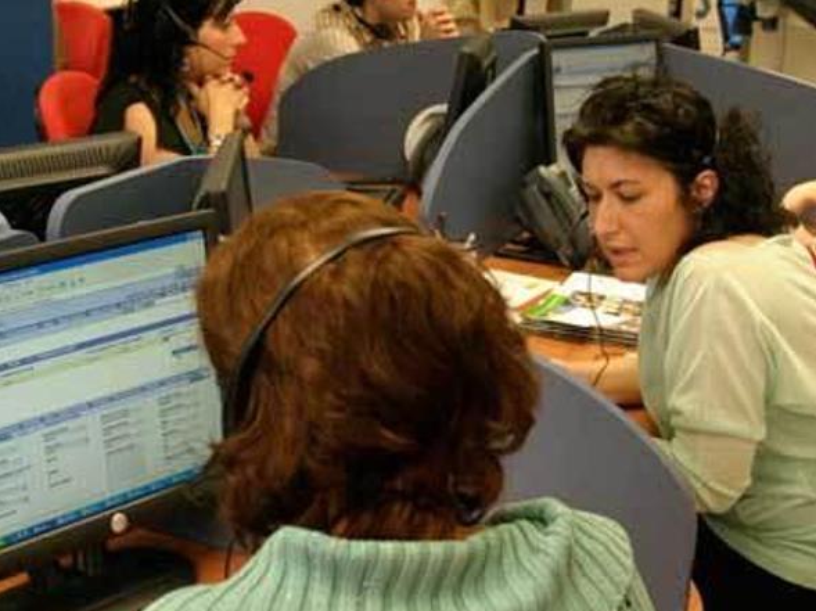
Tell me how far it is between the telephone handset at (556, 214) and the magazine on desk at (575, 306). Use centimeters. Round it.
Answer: 26cm
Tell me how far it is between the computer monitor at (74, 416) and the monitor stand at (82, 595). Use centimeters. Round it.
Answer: 19cm
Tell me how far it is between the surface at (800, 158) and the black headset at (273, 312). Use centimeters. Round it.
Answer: 205cm
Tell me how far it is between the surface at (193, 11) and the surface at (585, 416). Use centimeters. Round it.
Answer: 162cm
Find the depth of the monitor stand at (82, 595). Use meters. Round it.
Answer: 2.05m
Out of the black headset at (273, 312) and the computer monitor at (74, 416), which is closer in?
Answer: The black headset
